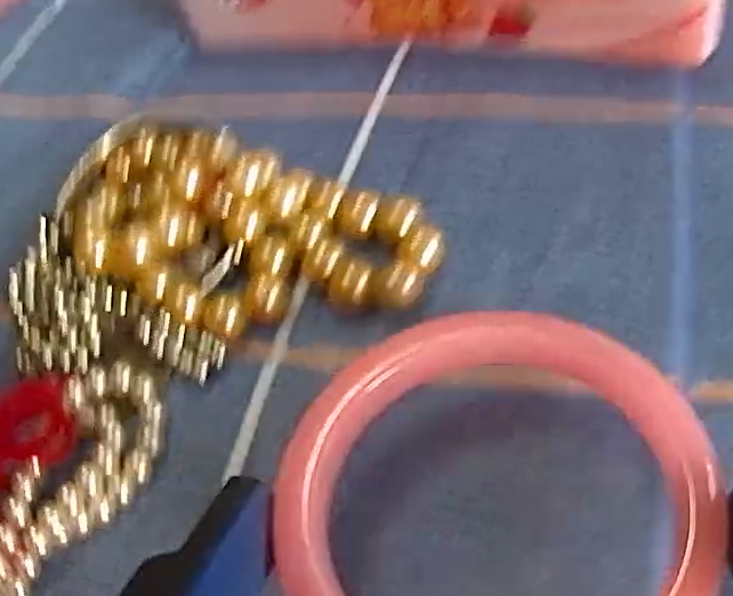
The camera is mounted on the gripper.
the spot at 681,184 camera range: 16.6 centimeters.
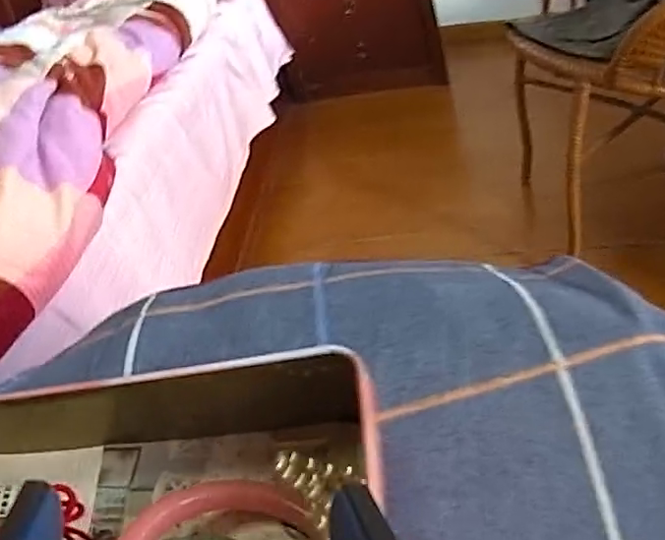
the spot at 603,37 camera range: 98.6 centimeters.
